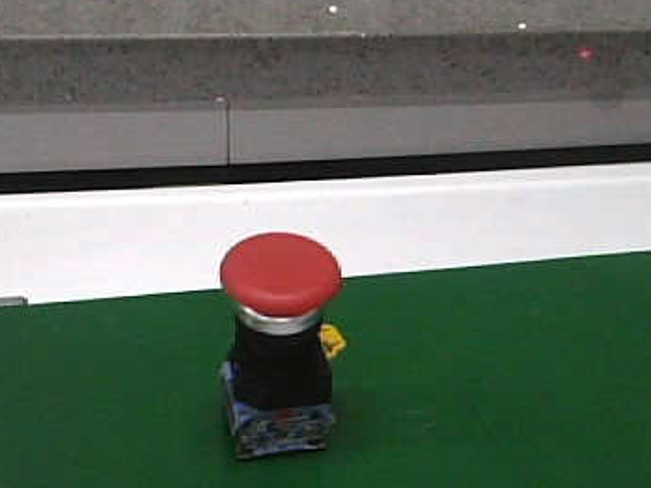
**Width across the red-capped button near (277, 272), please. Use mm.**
36 mm.

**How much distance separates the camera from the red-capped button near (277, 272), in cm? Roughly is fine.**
28 cm.

